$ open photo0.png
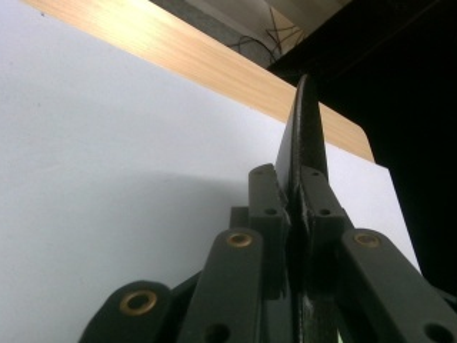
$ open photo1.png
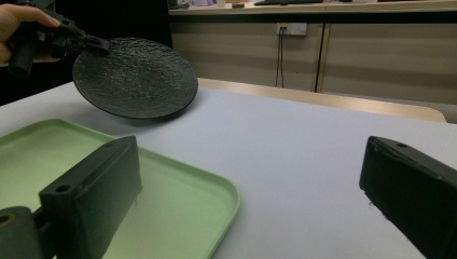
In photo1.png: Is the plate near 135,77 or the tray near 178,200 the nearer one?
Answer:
The tray is closest.
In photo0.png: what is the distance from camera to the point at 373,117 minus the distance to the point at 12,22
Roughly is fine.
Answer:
Around 112 cm deeper.
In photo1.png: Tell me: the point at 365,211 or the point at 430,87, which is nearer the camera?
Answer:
The point at 365,211 is closest.
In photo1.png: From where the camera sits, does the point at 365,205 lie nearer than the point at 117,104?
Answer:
yep
